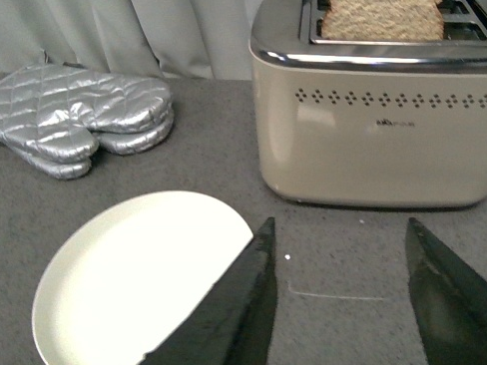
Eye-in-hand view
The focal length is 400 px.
What is the distance that the fingertips are from the toaster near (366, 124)?
Answer:
about 24.0 cm
What is the distance that the fingertips are from the bread?
Answer:
about 27.4 cm
